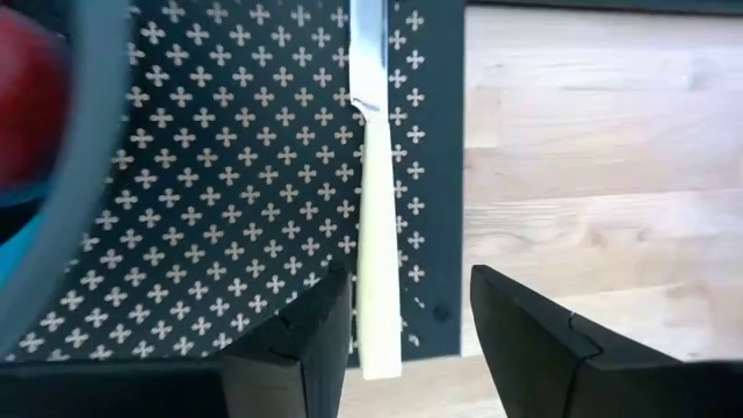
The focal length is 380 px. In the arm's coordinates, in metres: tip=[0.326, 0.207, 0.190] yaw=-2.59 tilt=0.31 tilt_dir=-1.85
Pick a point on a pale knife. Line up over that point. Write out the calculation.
Pale knife: pixel (374, 209)
Where the gripper would land: (370, 241)
Error right in the image ≈ 0.003 m
Error up in the image ≈ 0.014 m
Image right, in the arm's axes = (cos(yaw), sin(yaw)) = (cos(-2.59), sin(-2.59)) = (-0.852, -0.524)
Image up, in the arm's axes = (-sin(yaw), cos(yaw)) = (0.524, -0.852)
Move = error right × image right + error up × image up = 0.003 × (-0.852, -0.524) + 0.014 × (0.524, -0.852) = (0.005, -0.013) m
Target = tip + move = (0.326, 0.207) + (0.005, -0.013) = (0.331, 0.194) m
Length of the move = √(0.005² + (-0.013)²) = 0.014 m
Already lined up (within 0.02 m)? 0.014 < 0.02, so yes
